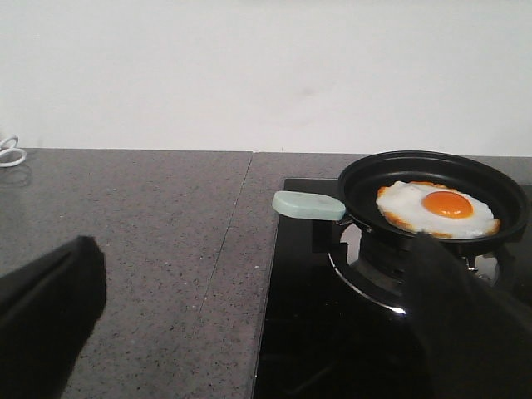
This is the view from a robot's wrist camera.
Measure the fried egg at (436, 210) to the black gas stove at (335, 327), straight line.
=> ~141 mm
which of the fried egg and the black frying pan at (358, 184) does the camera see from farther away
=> The black frying pan
